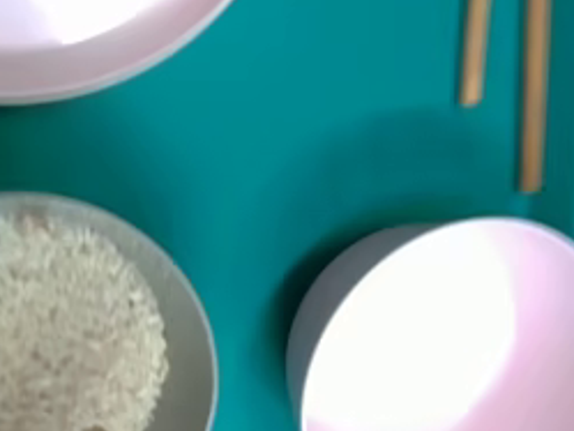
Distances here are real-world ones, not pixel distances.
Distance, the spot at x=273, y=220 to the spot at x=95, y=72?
Somewhere around 0.085 m.
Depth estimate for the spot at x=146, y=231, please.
Roughly 0.260 m.
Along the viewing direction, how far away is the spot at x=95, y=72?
Maybe 0.231 m.
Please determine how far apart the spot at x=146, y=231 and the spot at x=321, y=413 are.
It comes to 0.094 m.
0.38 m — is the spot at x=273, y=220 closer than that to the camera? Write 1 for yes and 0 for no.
1
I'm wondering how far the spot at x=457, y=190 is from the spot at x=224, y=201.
It's about 0.092 m.
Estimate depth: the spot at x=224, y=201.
Looks like 0.268 m.
